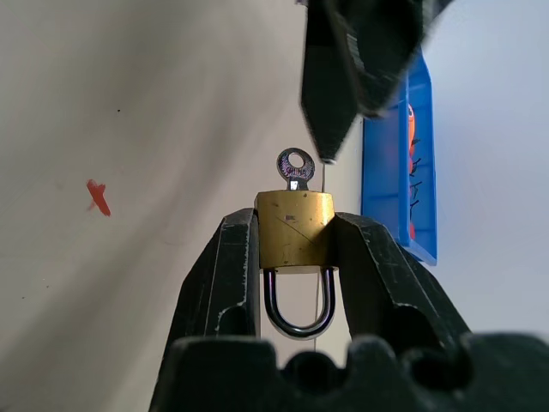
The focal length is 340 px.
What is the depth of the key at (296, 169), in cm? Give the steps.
True span ≈ 1.3 cm
Edges: (277, 169), (315, 169)
Span in the image = 315 - 277 = 38 px
Distance = focal length × true span / span in the image = 340 × 1.3 / 38 = 11.6 cm
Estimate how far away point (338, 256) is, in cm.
10.0
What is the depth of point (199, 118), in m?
0.20
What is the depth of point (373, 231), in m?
0.08
